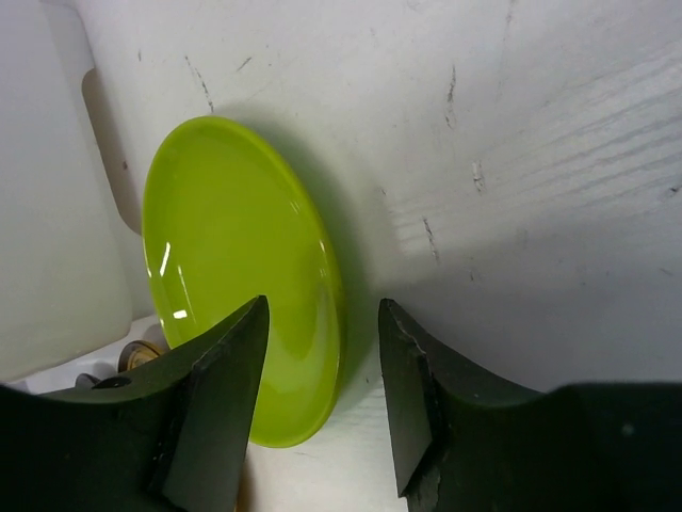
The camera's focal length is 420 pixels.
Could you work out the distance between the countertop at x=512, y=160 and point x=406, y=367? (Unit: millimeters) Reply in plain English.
Somewhere around 62 mm.

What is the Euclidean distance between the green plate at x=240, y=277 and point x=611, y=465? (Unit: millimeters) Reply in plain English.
They're about 182 mm apart.

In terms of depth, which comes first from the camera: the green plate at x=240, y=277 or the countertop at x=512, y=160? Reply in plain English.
The countertop is in front.

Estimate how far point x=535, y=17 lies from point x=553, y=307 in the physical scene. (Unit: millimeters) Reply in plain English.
About 73 mm.

